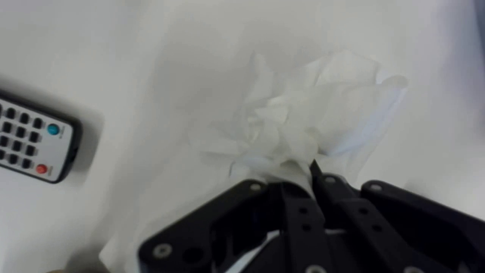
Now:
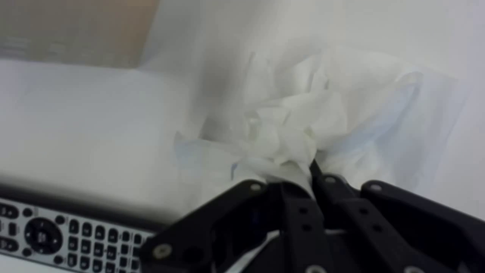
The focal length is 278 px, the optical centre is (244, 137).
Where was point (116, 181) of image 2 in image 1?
[8, 55]
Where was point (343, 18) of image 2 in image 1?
out of view
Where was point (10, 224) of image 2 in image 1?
out of view
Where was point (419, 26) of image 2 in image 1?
out of view
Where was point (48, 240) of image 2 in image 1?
out of view
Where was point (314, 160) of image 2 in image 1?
moved
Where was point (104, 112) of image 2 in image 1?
out of view
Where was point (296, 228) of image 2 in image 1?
on the gripper
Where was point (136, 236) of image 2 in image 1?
[22, 113]
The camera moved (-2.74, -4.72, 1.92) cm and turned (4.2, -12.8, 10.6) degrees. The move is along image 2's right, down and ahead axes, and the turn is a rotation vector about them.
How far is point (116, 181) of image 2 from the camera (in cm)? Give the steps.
Match in image 1: (8, 55)
Lens distortion: small
With the camera's turn undone = (8, 55) rotated by (-4.2, 12.8, -10.6) degrees = (94, 119)
Shift in y = 119 − 181 = -62 px
Pixels from centre = 119 − 137 = -18 px
Depth = (focal length × move down − pixels from centre × move ahead) / shift = (278 × (-4.72) − (-18) × 1.92) / (-62) = (-1312.16 − (-34.56)) / (-62) = -1277.6 / (-62) = 20.6 cm
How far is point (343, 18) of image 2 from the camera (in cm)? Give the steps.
Match in image 1: out of view, so can't triangulate
Depth ≈ 16.9 cm
